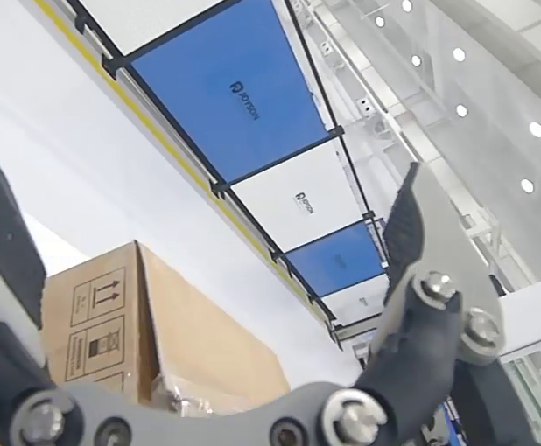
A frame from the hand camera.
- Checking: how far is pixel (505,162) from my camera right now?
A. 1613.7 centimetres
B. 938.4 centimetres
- B
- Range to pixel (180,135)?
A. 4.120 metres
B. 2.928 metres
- B
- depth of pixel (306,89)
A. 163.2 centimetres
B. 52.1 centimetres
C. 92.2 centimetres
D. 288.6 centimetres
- D
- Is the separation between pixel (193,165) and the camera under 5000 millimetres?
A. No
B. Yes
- B
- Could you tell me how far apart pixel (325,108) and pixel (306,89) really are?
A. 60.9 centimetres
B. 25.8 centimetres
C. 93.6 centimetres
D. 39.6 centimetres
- B
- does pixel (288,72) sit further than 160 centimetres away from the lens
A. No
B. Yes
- B
